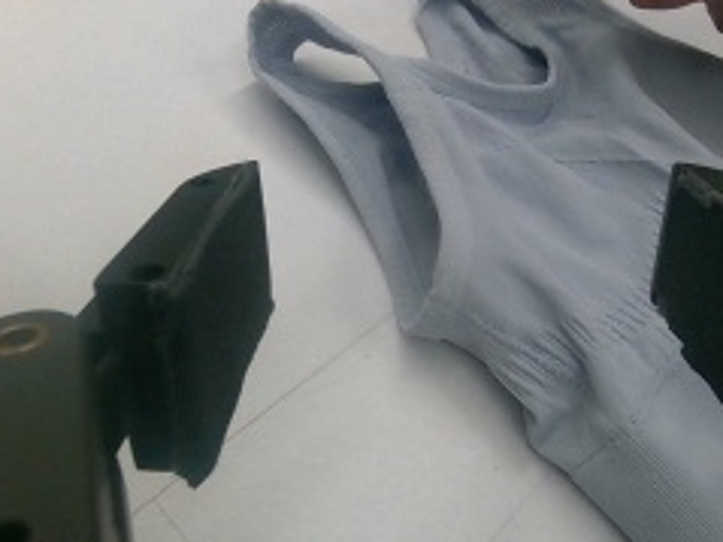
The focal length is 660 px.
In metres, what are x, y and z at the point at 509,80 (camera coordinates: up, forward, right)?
(0.111, 0.377, 0.087)

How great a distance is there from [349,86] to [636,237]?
6.51 inches

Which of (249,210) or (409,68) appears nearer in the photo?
(249,210)

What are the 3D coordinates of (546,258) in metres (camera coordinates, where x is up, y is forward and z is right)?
(0.005, 0.279, 0.080)

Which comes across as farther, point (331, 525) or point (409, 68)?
point (409, 68)

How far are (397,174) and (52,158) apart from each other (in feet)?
0.518

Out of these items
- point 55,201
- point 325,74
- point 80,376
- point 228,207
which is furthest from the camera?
point 325,74

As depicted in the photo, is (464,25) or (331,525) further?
(464,25)

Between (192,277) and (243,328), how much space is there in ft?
0.076

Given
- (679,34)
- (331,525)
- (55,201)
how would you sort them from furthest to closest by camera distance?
(679,34), (55,201), (331,525)

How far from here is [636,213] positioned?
1.070 ft

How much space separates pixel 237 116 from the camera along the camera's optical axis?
0.345m

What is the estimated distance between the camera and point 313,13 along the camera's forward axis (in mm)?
328

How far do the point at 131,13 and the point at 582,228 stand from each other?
0.902 ft

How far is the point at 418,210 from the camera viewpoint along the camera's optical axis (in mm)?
313

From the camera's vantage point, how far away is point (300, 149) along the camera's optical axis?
0.337 metres

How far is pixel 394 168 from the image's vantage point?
32.3 cm

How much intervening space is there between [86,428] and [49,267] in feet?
0.771

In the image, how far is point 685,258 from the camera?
0.099 m

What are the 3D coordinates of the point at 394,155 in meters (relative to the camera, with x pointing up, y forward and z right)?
(0.057, 0.326, 0.017)

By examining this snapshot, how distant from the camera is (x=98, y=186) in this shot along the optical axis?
30.5 centimetres

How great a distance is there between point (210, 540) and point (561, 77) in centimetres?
29.3

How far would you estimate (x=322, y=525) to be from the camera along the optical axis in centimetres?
23.1
